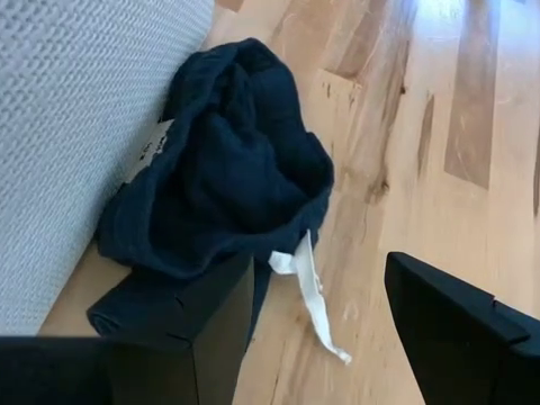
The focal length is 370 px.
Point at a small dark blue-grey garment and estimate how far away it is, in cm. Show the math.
Pixel: (226, 197)
Endpoints: (144, 168), (293, 247)
Size in the image = sqrt((293 - 144)^2 + (247 - 168)^2) = 169 px
True size: about 9.8 cm
Depth = focal length * true size / size in the image = 370 * 9.8 / 169 = 21.5 cm
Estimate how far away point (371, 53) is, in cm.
36.0
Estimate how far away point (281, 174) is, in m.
0.252
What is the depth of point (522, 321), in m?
0.062
